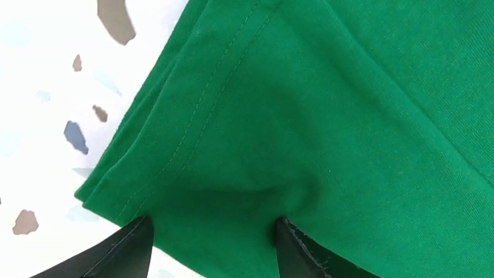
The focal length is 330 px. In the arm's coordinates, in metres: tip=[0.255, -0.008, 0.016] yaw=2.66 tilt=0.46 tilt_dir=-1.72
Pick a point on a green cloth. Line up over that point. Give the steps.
Green cloth: pixel (321, 97)
Where the gripper would land: (215, 216)
Offset right in the picture ≈ 0.042 m
Offset up in the picture ≈ 0.058 m
Picture right, in the arm's axes = (cos(yaw), sin(yaw)) = (cos(2.66), sin(2.66)) = (-0.886, 0.463)
Picture up, in the arm's axes = (-sin(yaw), cos(yaw)) = (-0.463, -0.886)
Move = offset right · picture right + offset up · picture up = 0.042 · (-0.886, 0.463) + 0.058 · (-0.463, -0.886) = (-0.064, -0.032) m
Goal = tip + move = (0.255, -0.008) + (-0.064, -0.032) = (0.191, -0.040) m
Length of the move = √((-0.064)² + (-0.032)²) = 0.072 m
Lined up to begin with (within 0.02 m)? 0.072 ≥ 0.02, so no
